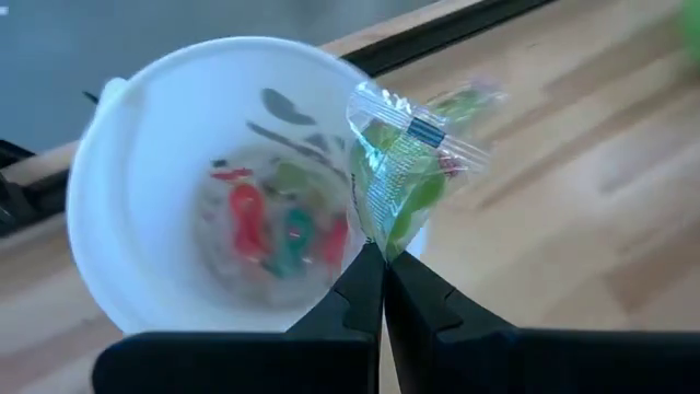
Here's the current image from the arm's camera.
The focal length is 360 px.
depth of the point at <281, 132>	24 centimeters
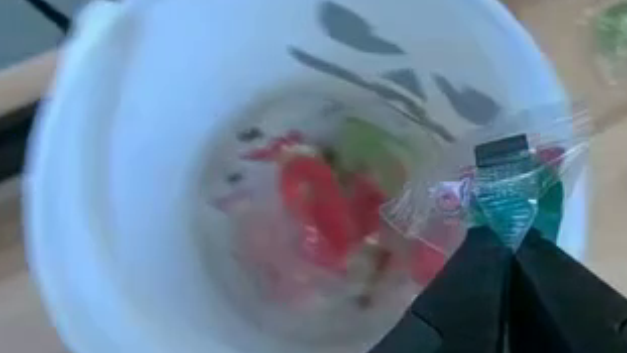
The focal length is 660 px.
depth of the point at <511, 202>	11 centimeters
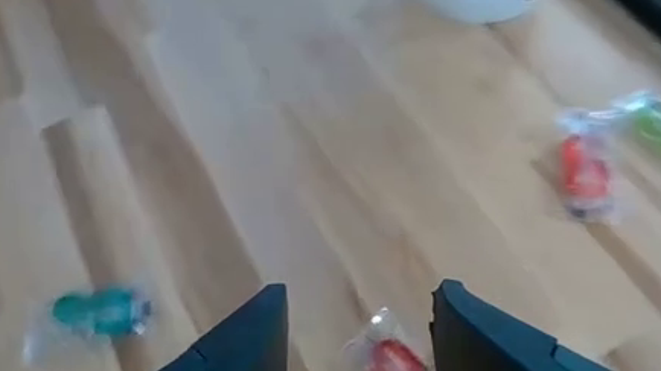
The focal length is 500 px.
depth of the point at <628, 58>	35 centimeters
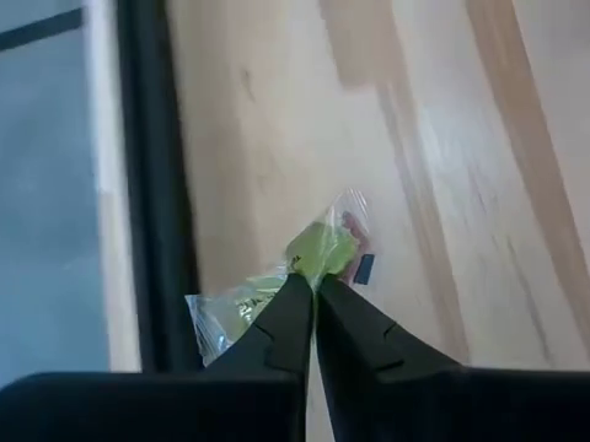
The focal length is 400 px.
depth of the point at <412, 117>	15 centimeters
